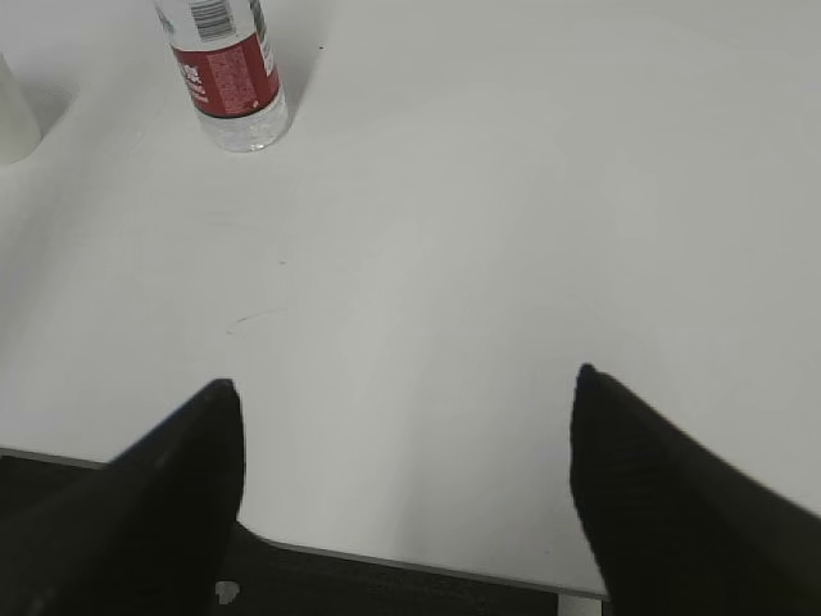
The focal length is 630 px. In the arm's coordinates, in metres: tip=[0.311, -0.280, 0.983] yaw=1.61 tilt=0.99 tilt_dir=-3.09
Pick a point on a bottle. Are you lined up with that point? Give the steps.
Bottle: pixel (227, 71)
Where the gripper would land if lowered vertically: (411, 575)
Gap right in the image ≈ -0.108 m
Gap up in the image ≈ 0.283 m
Image right, in the arm's axes = (cos(yaw), sin(yaw)) = (cos(1.61), sin(1.61)) = (-0.039, 0.999)
Image up, in the arm's axes = (-sin(yaw), cos(yaw)) = (-0.999, -0.039)
Move = gap right × image right + gap up × image up = -0.108 × (-0.039, 0.999) + 0.283 × (-0.999, -0.039) = (-0.279, -0.119) m
Target = tip + move = (0.311, -0.280) + (-0.279, -0.119) = (0.032, -0.399) m
Length of the move = √((-0.279)² + (-0.119)²) = 0.303 m
Lined up (within 0.02 m)? 0.303 ≥ 0.02, so no
